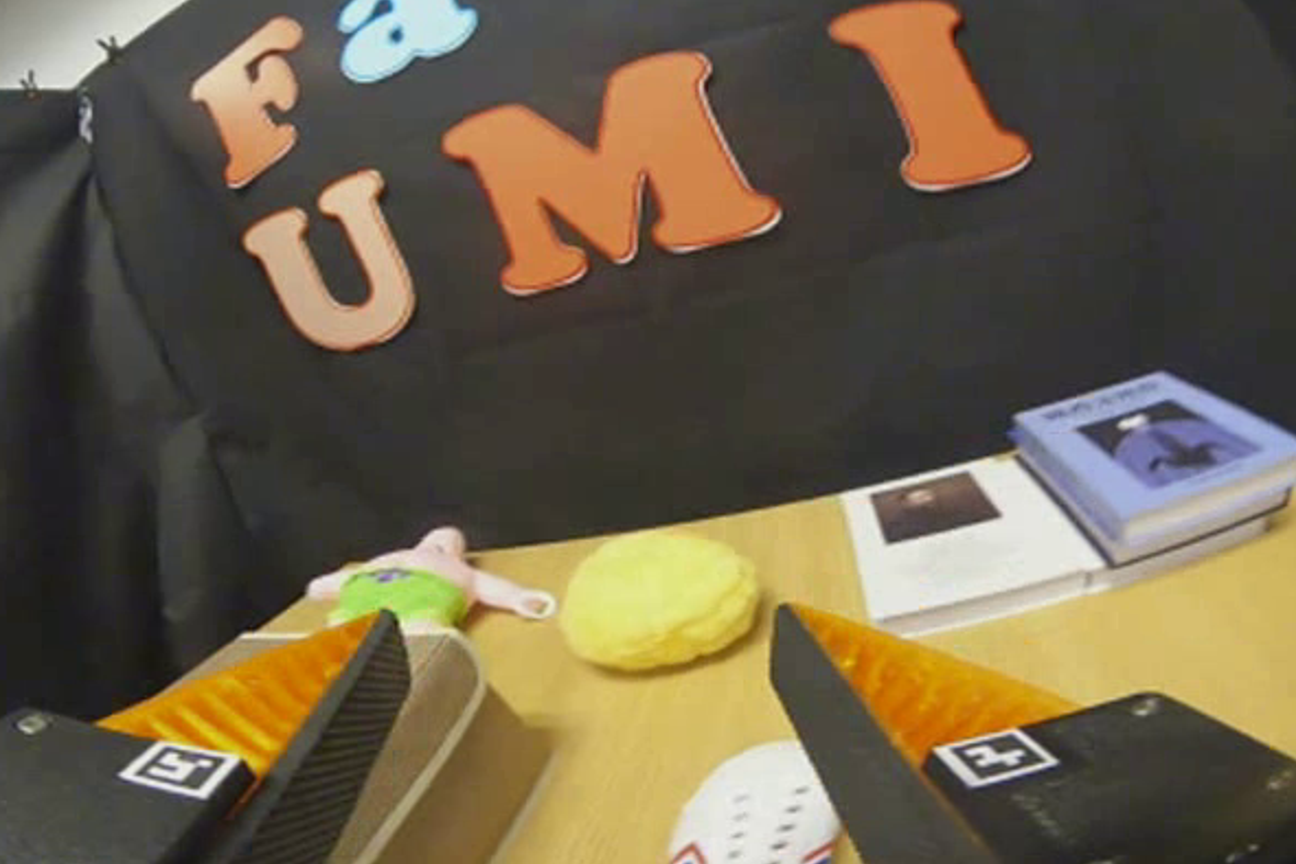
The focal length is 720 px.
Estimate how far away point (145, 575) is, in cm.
98.3
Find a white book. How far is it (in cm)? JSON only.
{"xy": [972, 547], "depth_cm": 49.3}
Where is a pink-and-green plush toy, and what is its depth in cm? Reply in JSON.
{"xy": [426, 584], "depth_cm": 64.7}
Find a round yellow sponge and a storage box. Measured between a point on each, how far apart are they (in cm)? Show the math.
Round yellow sponge: pixel (661, 595), depth ≈ 48.3 cm
Storage box: pixel (465, 759), depth ≈ 35.9 cm
Difference across the image ≈ 14.6 cm
Depth difference = 48.3 - 35.9 = 12.4 cm
Total distance = √(difference across the image² + depth difference²) = √(14.6² + 12.4²) = 19.2 cm
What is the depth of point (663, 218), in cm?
82.3
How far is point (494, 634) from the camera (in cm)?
65.9
